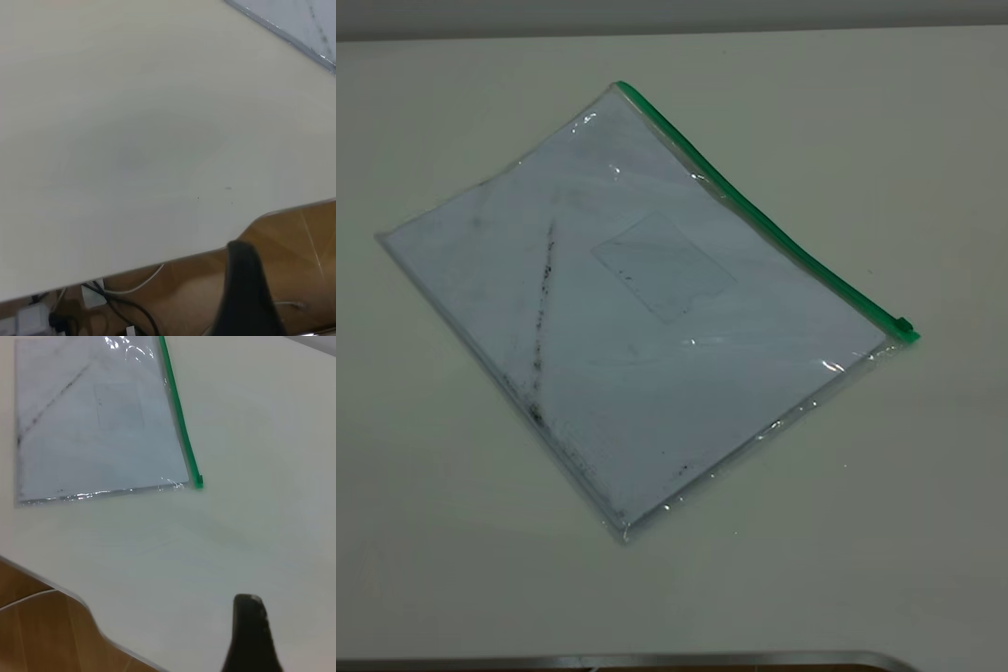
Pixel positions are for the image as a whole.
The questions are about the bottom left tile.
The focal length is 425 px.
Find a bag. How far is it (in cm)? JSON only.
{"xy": [97, 426], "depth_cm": 60.3}
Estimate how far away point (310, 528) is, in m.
0.548
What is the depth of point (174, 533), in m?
0.525
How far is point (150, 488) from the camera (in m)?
0.556
